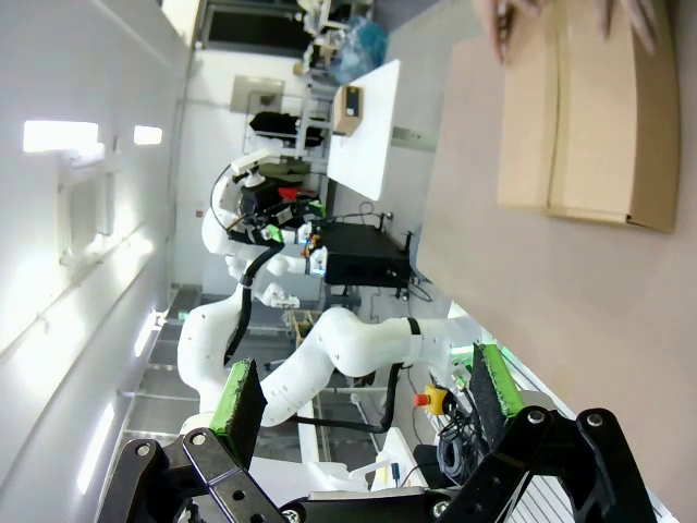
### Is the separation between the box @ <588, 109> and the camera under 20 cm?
nope

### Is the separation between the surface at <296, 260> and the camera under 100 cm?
nope

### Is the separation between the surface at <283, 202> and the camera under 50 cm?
nope

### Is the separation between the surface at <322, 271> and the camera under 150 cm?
nope

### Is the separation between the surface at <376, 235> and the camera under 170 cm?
nope

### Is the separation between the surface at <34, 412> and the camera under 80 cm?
nope

